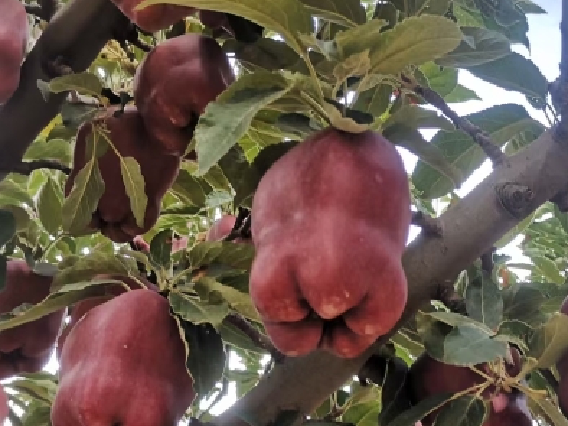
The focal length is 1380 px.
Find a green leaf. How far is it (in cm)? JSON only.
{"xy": [247, 7], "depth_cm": 55.7}
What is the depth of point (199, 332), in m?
0.638
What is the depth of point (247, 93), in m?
0.572
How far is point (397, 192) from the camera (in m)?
0.569
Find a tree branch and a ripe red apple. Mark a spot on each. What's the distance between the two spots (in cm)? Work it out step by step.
Tree branch: at (457, 120), depth ≈ 63.7 cm
Ripe red apple: at (330, 244), depth ≈ 54.6 cm
Offset in the image plane ≈ 8.7 cm
Depth offset = 63.7 − 54.6 = 9.1 cm
Total distance = √(offset in the image plane² + depth offset²) = √(8.7² + 9.1²) = 12.6 cm
